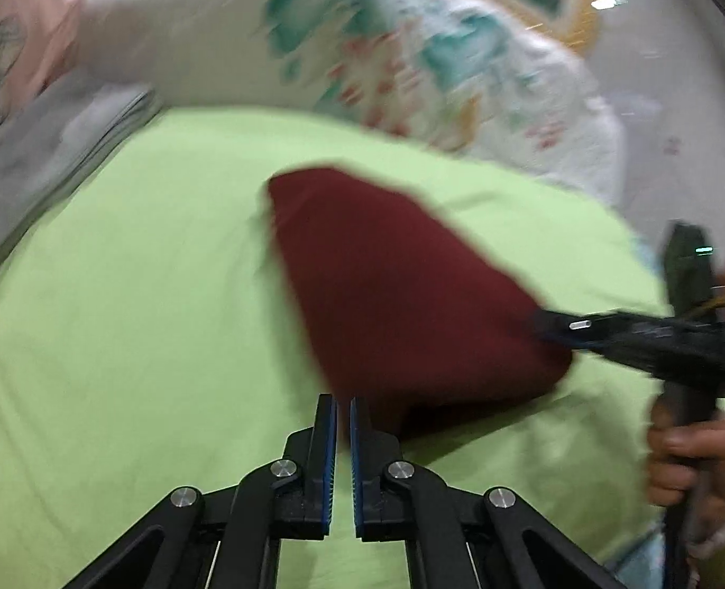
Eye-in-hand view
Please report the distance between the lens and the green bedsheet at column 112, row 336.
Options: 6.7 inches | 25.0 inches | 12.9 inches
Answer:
6.7 inches
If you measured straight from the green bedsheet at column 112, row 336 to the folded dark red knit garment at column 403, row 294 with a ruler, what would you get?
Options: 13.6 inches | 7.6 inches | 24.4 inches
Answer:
7.6 inches
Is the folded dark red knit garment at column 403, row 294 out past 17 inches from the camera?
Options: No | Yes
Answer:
No
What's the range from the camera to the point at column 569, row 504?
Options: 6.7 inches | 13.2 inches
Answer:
6.7 inches
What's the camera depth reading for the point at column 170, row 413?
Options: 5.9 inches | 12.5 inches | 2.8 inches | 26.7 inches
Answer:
5.9 inches
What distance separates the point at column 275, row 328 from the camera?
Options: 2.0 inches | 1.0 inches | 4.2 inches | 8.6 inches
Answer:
8.6 inches
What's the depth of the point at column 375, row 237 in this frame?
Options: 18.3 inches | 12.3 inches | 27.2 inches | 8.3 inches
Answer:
8.3 inches
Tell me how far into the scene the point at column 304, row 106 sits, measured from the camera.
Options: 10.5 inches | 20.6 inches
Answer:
20.6 inches
